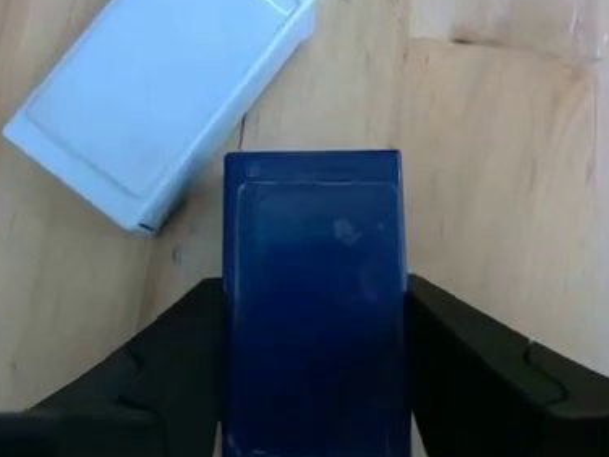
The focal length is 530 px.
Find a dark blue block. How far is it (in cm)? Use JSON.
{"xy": [315, 318], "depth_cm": 9.4}
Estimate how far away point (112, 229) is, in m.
0.117
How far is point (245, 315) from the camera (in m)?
0.094
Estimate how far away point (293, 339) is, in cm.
9.3
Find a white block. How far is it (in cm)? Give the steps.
Location: (162, 76)
Edge pixels: (98, 14), (237, 124)
Apparent span = √((237 − 98)² + (124 − 14)²) = 177 px
Real span ≈ 3.6 cm
Depth = focal length × real span / apparent span = 530 × 3.6 / 177 = 10.8 cm
